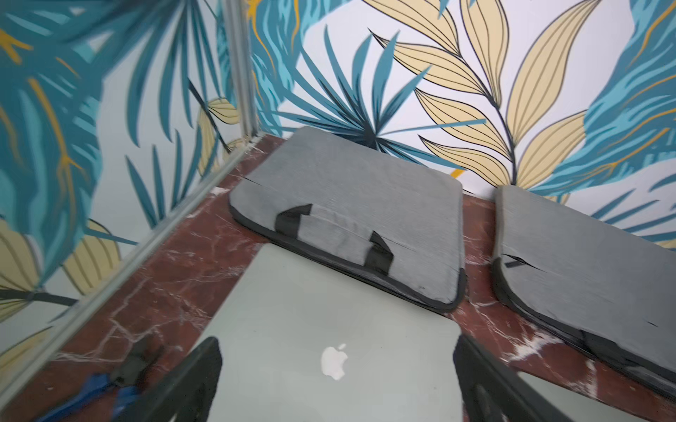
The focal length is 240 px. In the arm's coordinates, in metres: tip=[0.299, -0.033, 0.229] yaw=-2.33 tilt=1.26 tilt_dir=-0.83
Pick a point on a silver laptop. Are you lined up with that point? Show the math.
Silver laptop: pixel (332, 352)
Where the gripper would land if it went straight down: (295, 414)
Error right in the picture ≈ 0.036 m
Error up in the picture ≈ 0.055 m
Picture right, in the arm's axes = (cos(yaw), sin(yaw)) = (cos(-2.33), sin(-2.33)) = (-0.688, -0.725)
Picture up, in the arm's axes = (-sin(yaw), cos(yaw)) = (0.725, -0.688)
Move = error right * picture right + error up * picture up = 0.036 * (-0.688, -0.725) + 0.055 * (0.725, -0.688) = (0.015, -0.064) m
Target = tip + move = (0.299, -0.033) + (0.015, -0.064) = (0.314, -0.097) m
Distance to move = sqrt(0.015^2 + (-0.064)^2) = 0.066 m
Lined up (within 0.02 m)? 0.066 >= 0.02, so no
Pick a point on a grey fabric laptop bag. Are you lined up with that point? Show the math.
Grey fabric laptop bag: pixel (353, 207)
Where the gripper would land if it went straight down: (295, 414)
Error right in the picture ≈ 0.068 m
Error up in the picture ≈ 0.270 m
Picture right, in the arm's axes = (cos(yaw), sin(yaw)) = (cos(-2.33), sin(-2.33)) = (-0.688, -0.725)
Picture up, in the arm's axes = (-sin(yaw), cos(yaw)) = (0.725, -0.688)
Move = error right * picture right + error up * picture up = 0.068 * (-0.688, -0.725) + 0.270 * (0.725, -0.688) = (0.149, -0.235) m
Target = tip + move = (0.299, -0.033) + (0.149, -0.235) = (0.448, -0.268) m
Distance to move = sqrt(0.149^2 + (-0.235)^2) = 0.278 m
Lined up (within 0.02 m)? 0.278 >= 0.02, so no
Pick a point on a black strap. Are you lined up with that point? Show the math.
Black strap: pixel (379, 257)
Where the gripper would land if it went straight down: (295, 414)
Error right in the picture ≈ 0.098 m
Error up in the picture ≈ 0.168 m
Picture right, in the arm's axes = (cos(yaw), sin(yaw)) = (cos(-2.33), sin(-2.33)) = (-0.688, -0.725)
Picture up, in the arm's axes = (-sin(yaw), cos(yaw)) = (0.725, -0.688)
Move = error right * picture right + error up * picture up = 0.098 * (-0.688, -0.725) + 0.168 * (0.725, -0.688) = (0.054, -0.187) m
Target = tip + move = (0.299, -0.033) + (0.054, -0.187) = (0.353, -0.220) m
Distance to move = sqrt(0.054^2 + (-0.187)^2) = 0.195 m
Lined up (within 0.02 m)? 0.195 >= 0.02, so no
